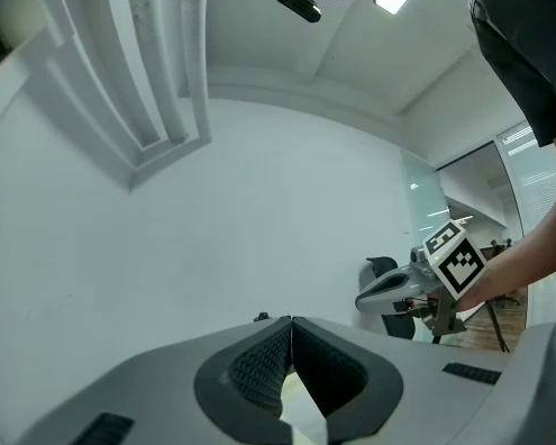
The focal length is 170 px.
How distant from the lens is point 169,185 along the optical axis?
1.005 m

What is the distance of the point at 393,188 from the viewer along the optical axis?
55.66 inches

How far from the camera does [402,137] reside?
1.796m

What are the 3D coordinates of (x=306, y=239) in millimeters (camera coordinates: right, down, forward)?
(188, 116, 1118)

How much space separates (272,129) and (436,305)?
1.416m

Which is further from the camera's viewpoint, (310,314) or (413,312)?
(310,314)

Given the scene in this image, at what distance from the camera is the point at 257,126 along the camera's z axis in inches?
49.15

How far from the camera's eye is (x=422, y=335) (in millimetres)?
1116

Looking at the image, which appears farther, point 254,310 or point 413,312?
point 254,310

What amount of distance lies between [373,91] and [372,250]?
208.0 centimetres

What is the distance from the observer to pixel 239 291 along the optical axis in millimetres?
952

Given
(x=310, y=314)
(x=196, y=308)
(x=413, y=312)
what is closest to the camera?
(x=413, y=312)

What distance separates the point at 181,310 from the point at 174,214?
576mm

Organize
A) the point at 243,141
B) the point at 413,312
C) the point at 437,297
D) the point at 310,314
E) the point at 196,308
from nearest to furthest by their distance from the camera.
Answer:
the point at 437,297 < the point at 413,312 < the point at 196,308 < the point at 310,314 < the point at 243,141

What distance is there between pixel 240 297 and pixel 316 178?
0.977m

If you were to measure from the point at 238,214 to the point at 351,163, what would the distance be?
3.369 ft

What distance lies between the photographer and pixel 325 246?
1.136 m

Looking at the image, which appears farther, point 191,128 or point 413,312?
point 191,128

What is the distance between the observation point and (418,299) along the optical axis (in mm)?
179

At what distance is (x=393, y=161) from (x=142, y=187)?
218.8 centimetres

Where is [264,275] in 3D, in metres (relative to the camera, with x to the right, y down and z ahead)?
(-0.086, 0.326, 1.006)

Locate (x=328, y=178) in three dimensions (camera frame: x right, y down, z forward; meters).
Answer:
(0.387, -0.349, 1.267)

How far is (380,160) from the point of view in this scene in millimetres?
1460
